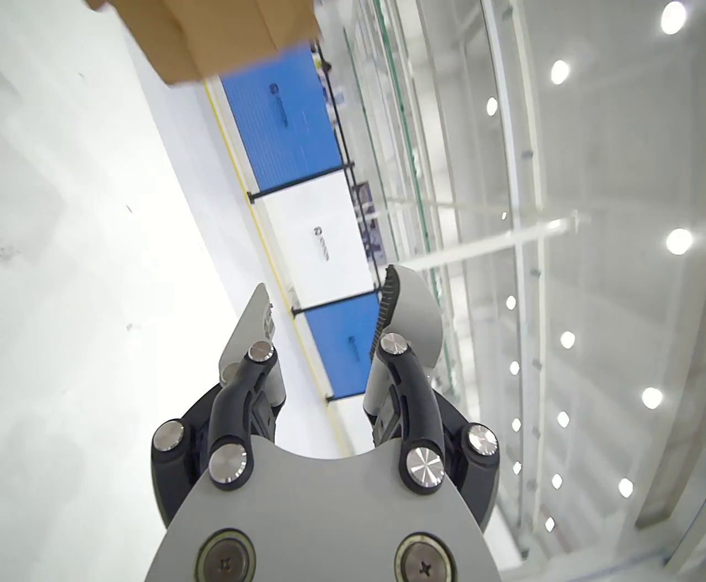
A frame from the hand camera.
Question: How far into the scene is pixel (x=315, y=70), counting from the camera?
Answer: 237.6 centimeters

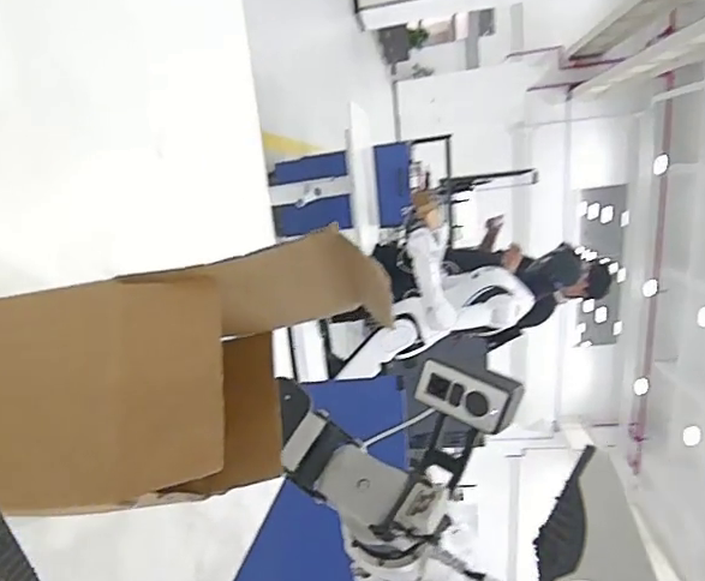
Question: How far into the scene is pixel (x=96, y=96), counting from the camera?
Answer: 36.0 centimeters

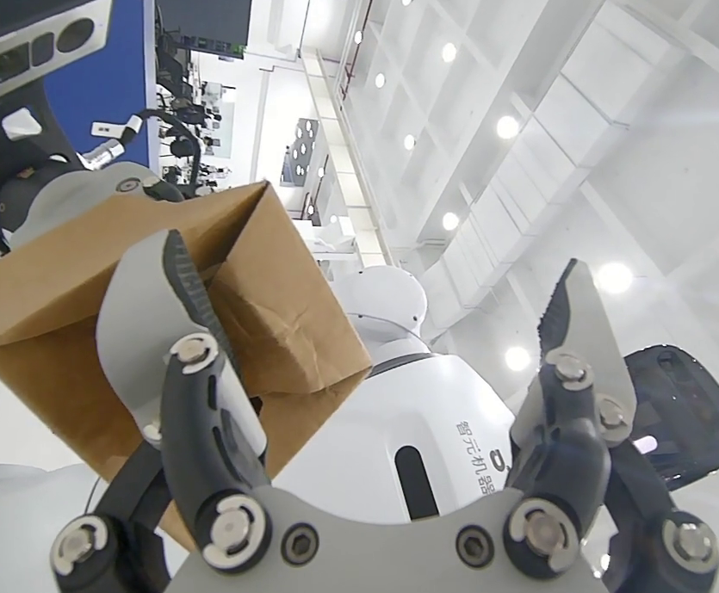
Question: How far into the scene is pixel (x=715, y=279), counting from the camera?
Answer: 493.8 centimeters

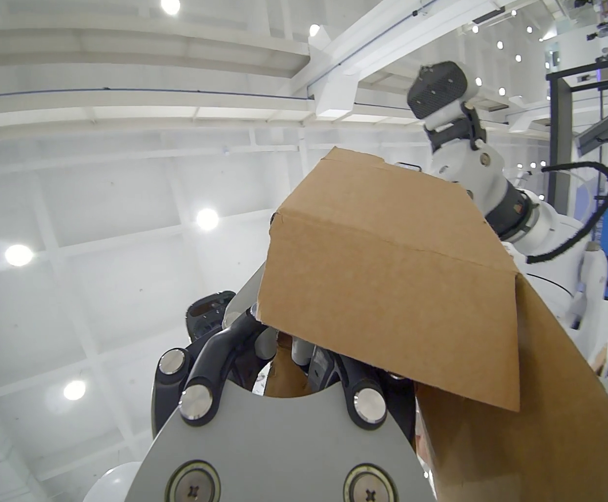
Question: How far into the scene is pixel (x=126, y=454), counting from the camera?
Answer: 482.8 centimeters

